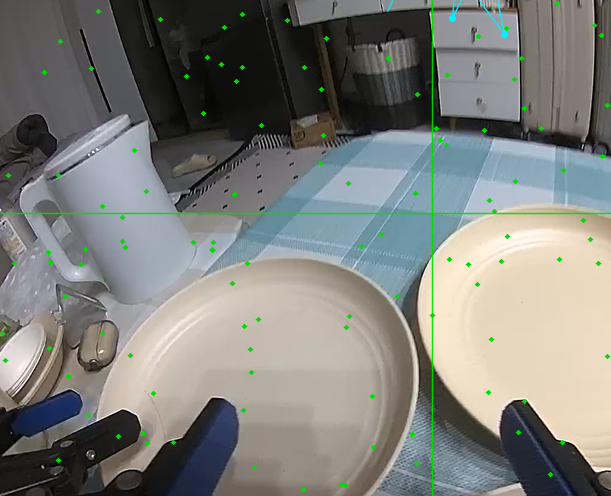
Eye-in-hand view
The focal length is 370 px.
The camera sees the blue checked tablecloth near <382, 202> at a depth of 35 cm.
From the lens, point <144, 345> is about 26 cm away.
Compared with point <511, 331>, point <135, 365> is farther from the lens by 5 cm.
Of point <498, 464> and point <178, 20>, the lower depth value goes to point <498, 464>.
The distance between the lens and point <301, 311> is 25 cm.
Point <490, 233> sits 24 cm from the camera.
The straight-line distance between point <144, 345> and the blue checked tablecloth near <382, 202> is 25 cm.
